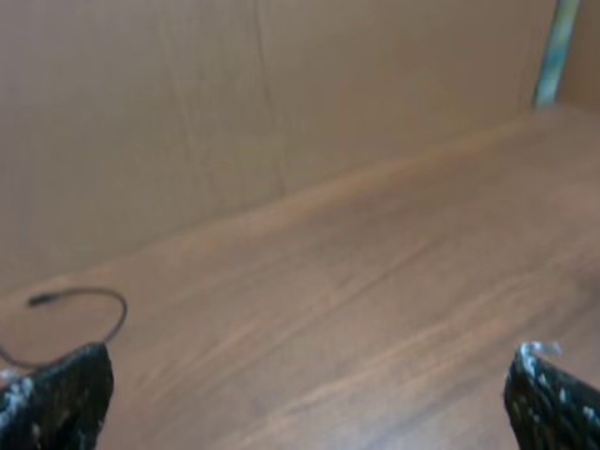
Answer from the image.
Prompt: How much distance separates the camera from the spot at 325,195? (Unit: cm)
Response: 73.0

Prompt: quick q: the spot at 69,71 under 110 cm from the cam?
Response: Yes.

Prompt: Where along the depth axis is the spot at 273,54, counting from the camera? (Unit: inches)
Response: 24.6

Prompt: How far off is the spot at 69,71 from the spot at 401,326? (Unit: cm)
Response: 51.7

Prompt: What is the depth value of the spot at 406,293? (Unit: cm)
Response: 51.4

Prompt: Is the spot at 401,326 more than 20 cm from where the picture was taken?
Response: Yes.

